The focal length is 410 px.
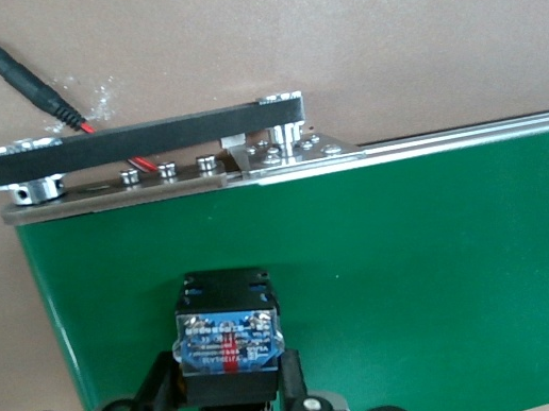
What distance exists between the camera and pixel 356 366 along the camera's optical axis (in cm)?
18.6

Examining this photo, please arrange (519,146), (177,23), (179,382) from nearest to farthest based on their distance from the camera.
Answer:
(179,382)
(519,146)
(177,23)

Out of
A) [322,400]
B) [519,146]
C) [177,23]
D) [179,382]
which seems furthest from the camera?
[177,23]

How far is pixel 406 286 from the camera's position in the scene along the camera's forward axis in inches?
7.07

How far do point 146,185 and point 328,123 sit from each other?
0.369ft

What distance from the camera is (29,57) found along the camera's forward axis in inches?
7.22

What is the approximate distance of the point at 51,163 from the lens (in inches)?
5.50

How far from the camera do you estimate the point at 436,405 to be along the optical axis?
0.20m

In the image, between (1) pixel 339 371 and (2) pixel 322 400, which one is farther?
(1) pixel 339 371

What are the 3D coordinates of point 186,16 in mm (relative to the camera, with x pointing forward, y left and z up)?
(194, 41, 89)

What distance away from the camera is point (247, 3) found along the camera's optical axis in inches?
7.80

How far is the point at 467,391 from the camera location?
0.20 metres

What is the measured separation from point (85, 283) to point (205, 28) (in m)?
0.13

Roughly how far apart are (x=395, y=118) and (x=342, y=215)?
95 mm

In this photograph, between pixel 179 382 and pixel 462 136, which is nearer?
pixel 179 382

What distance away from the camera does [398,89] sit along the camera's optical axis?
8.96 inches

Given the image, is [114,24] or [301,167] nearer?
[301,167]

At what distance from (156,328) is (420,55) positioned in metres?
0.19

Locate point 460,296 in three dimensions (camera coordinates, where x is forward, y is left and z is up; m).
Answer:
(0.187, -0.083, -0.041)

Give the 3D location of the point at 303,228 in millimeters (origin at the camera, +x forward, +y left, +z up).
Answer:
(162, -11, -9)

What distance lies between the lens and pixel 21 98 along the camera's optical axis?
0.19 metres

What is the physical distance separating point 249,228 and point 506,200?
11.0 cm

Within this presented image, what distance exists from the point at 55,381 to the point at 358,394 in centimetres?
17.4
